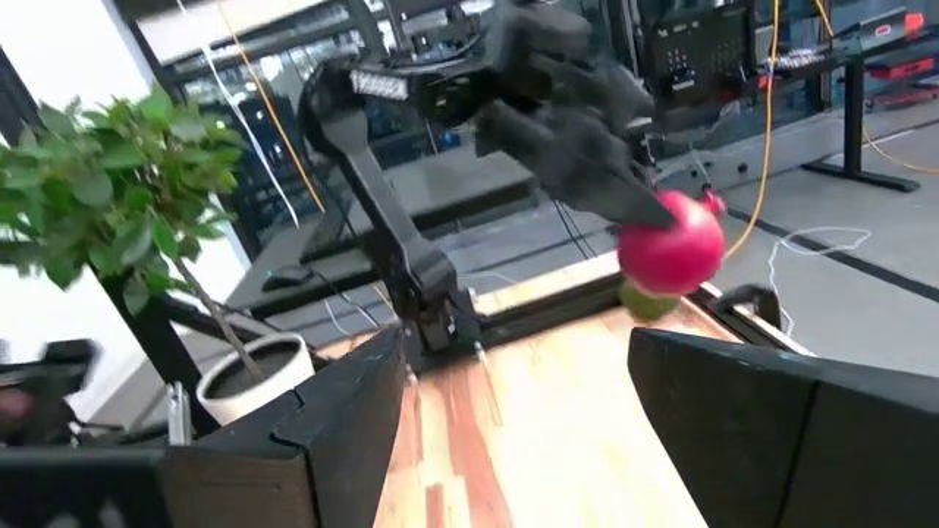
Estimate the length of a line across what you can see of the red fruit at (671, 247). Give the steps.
Actual size ≈ 8.4 cm
Edge pixels: (671, 191), (671, 295)
Size in pixels = 295 - 191 = 104 px
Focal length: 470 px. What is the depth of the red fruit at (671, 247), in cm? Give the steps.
Distance from the camera = focal length * actual size / size in pixels = 470 * 8.4 / 104 = 38.0 cm
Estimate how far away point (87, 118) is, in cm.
40.0
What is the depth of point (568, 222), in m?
3.57
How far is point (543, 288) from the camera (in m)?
0.83
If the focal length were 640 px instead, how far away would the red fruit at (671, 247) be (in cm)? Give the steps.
Distance from the camera = focal length * actual size / size in pixels = 640 * 8.4 / 104 = 51.7 cm
